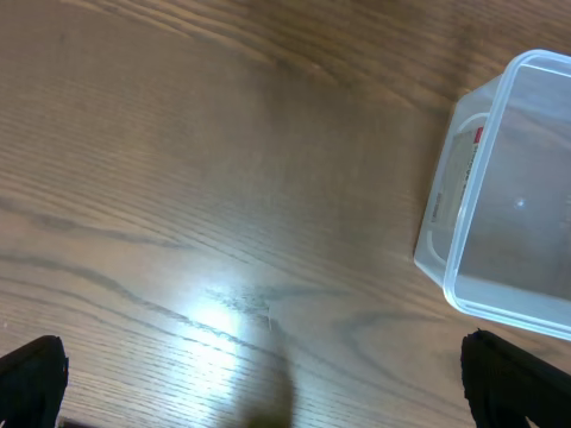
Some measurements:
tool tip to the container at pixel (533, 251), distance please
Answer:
36.4 centimetres
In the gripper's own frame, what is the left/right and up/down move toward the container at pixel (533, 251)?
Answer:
24.4 centimetres right, then 11.9 centimetres down
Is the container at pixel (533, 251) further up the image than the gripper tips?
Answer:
yes
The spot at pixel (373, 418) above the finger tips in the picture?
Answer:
no
